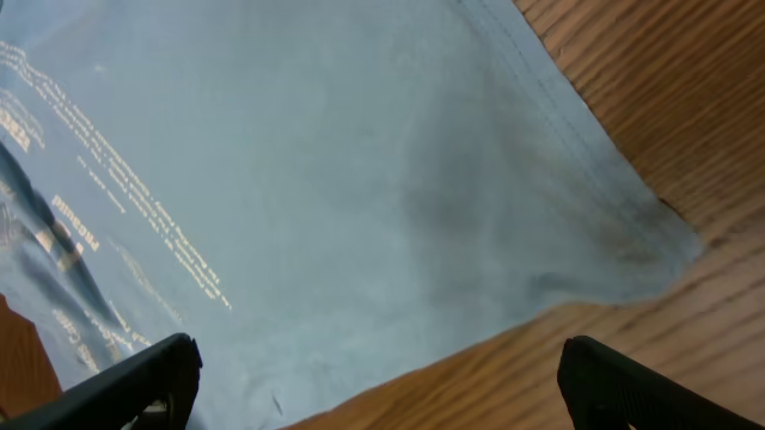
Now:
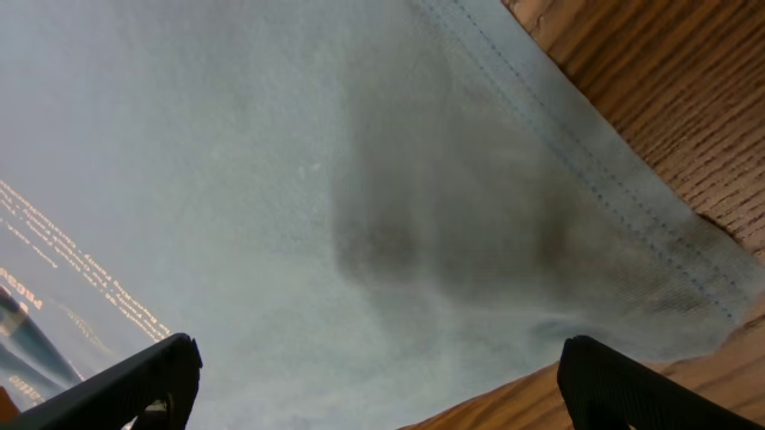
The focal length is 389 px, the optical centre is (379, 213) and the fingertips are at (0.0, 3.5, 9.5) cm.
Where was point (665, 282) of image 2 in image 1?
[630, 243]
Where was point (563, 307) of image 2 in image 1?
[555, 260]
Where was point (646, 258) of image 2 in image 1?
[618, 225]
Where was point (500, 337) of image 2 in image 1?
[504, 288]
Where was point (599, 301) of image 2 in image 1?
[582, 255]
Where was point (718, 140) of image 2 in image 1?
[674, 144]
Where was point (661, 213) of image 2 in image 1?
[632, 194]
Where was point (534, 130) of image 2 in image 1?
[549, 125]
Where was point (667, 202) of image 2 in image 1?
[637, 187]
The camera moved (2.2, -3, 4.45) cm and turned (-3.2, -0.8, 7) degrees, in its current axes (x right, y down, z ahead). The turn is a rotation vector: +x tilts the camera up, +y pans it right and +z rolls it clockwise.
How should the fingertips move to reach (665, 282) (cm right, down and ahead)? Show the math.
Same point in image 1: (630, 243)
Lens distortion: small
Corrected for the turn = (630, 243) rotated by (3.2, 0.8, -7) degrees = (638, 190)
Disparity in y = 190 − 282 = -92 px
Pixels from centre = 190 − 213 = -23 px
Depth = (focal length × move down − pixels from centre × move ahead) / disparity = (389 × (-3) − (-23) × 4.45) / (-92) = (-1167 − (-102.35)) / (-92) = -1064.65 / (-92) = 11.6 cm
Right of the camera = (x − centre x) × depth / focal length = (665 − 379) × 11.6 / 389 = 8.5 cm
Down from the camera = (y − centre y) × depth / focal length = (282 − 213) × 11.6 / 389 = 2.1 cm
From the fingertips = (right, down, depth) − fingertips = (8.5, 2.1, 11.6) − (0.0, 3.5, 9.5) = (8.5, -1.4, 2.1) cm
Is that point where the fingertips would close? no
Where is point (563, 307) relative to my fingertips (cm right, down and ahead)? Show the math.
Same point in image 1: (555, 260)
Lens distortion: small
Corrected for the turn = (555, 260) rotated by (3.2, 0.8, -7) degrees = (564, 216)
Disparity in y = 216 − 307 = -91 px
Pixels from centre = 216 − 213 = 3 px
Depth = (focal length × move down − pixels from centre × move ahead) / disparity = (389 × (-3) − 3 × 4.45) / (-91) = (-1167 − 13.35) / (-91) = -1180.35 / (-91) = 13.0 cm
Right of the camera = (x − centre x) × depth / focal length = (563 − 379) × 13.0 / 389 = 6.1 cm
Down from the camera = (y − centre y) × depth / focal length = (307 − 213) × 13.0 / 389 = 3.1 cm
From the fingertips = (right, down, depth) − fingertips = (6.1, 3.1, 13.0) − (0.0, 3.5, 9.5) = (6.1, -0.4, 3.5) cm
Is that point where the fingertips would close? no
